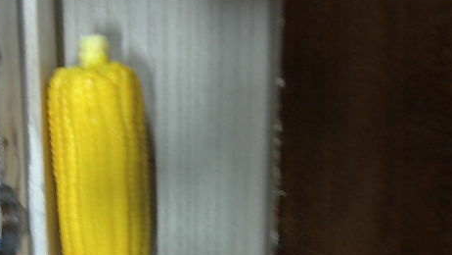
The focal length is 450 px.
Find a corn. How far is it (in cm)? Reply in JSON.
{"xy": [96, 114], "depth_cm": 23.1}
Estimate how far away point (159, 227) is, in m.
0.28
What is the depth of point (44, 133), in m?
0.23
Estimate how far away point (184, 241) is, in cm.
28.0
